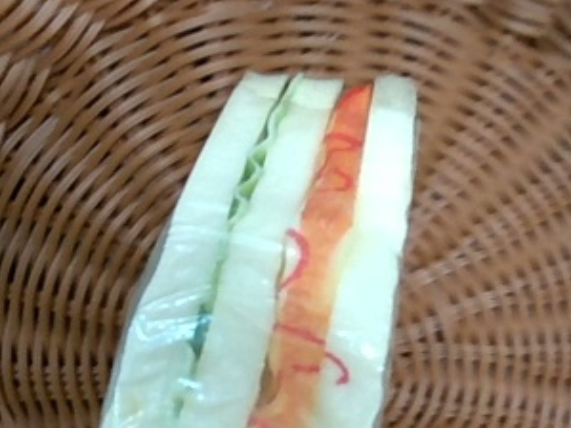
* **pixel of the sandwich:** (264, 388)
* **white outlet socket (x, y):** not in view
